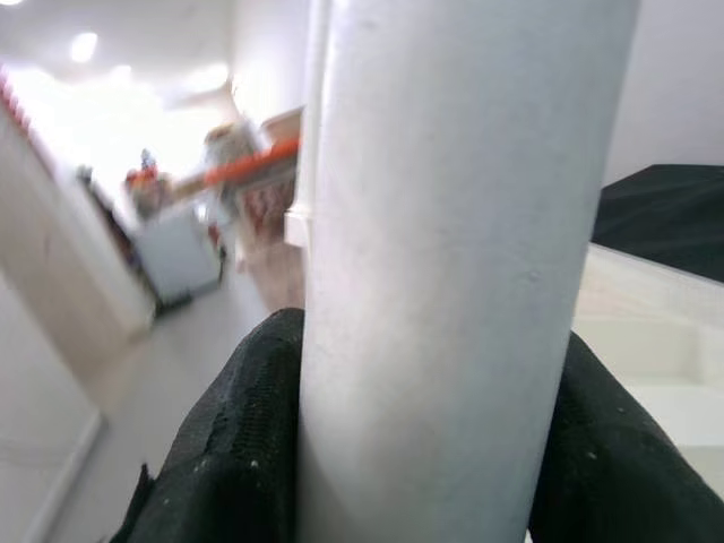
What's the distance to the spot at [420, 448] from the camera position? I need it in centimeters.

5.8 cm

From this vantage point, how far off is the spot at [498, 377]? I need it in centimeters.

5.6 cm

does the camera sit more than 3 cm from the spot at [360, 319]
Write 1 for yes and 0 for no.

1

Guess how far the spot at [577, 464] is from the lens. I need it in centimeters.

5.9 cm

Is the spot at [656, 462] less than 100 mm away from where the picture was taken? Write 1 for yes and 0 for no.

1

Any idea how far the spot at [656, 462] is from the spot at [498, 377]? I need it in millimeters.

21 mm

